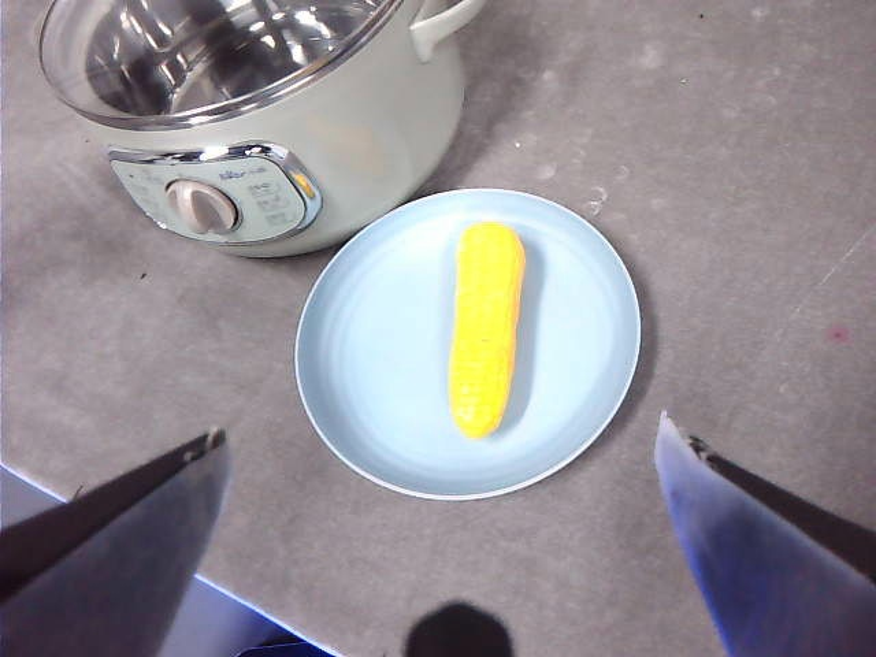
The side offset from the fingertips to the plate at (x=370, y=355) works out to 4.8 centimeters left.
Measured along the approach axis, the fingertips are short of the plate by 23.1 centimeters.
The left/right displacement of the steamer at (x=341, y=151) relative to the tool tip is 6.0 centimeters left.
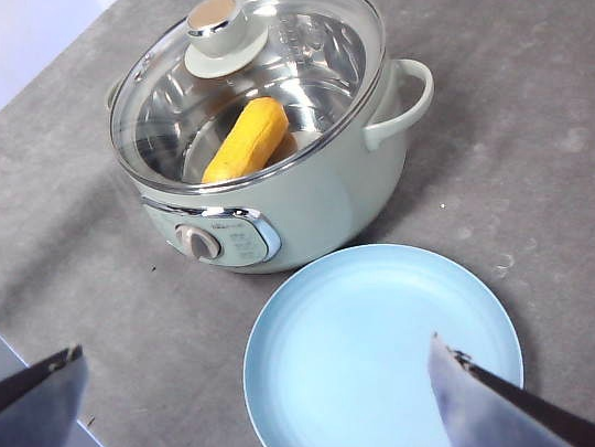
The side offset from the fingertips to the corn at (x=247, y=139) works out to 1.2 centimeters left.
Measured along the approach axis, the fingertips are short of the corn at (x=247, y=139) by 33.8 centimeters.
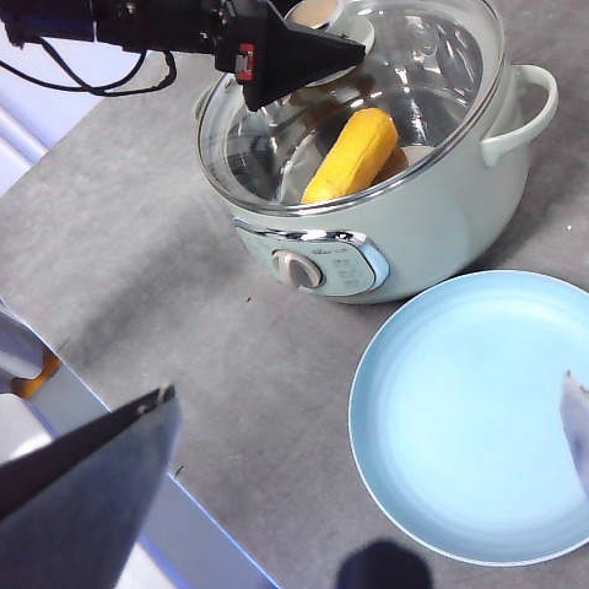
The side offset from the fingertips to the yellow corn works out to 1.8 centimeters left.
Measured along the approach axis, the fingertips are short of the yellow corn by 33.9 centimeters.
